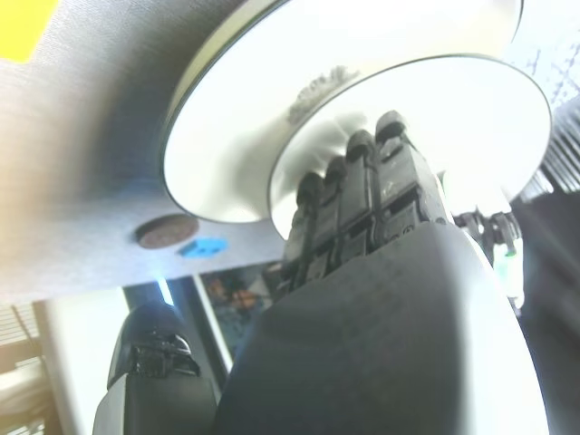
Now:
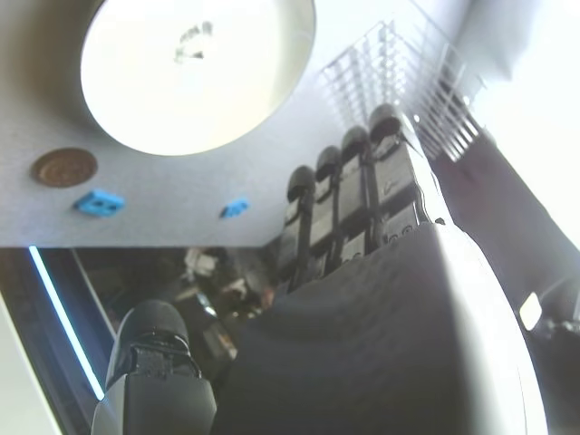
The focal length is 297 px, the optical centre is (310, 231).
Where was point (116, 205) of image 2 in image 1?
[219, 248]
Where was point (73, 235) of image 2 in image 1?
[178, 270]
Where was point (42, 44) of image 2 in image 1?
[123, 134]
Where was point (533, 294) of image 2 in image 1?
out of view
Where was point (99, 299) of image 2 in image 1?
[203, 294]
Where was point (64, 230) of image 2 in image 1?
[169, 269]
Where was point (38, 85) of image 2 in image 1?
[126, 172]
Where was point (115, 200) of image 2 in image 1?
[217, 245]
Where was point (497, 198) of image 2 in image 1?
out of view
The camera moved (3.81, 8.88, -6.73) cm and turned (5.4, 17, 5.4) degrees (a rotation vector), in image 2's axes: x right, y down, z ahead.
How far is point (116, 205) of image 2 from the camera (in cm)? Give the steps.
Same point in image 1: (219, 248)
Lens distortion: small
Without the rotation = (219, 248) rotated by (-5.4, -17, -5.4) degrees = (111, 296)
Parallax in y = 296 - 205 = 91 px
Pixels from centre = 296 - 231 = 65 px
Depth = (focal length · move down - pixels from centre · move ahead) / parallax = (297 · 8.88 - 65 · (-6.73)) / 91 = (2637.36 - (-437.45)) / 91 = 3074.81 / 91 = 33.8 cm
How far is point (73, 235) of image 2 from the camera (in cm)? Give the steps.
Same point in image 1: (178, 270)
Lens distortion: small
Without the rotation = (178, 270) rotated by (-5.4, -17, -5.4) degrees = (55, 331)
Parallax in y = 331 - 235 = 96 px
Pixels from centre = 331 - 231 = 100 px
Depth = (focal length · move down - pixels from centre · move ahead) / parallax = (297 · 8.88 - 100 · (-6.73)) / 96 = (2637.36 - (-673)) / 96 = 3310.36 / 96 = 34.5 cm
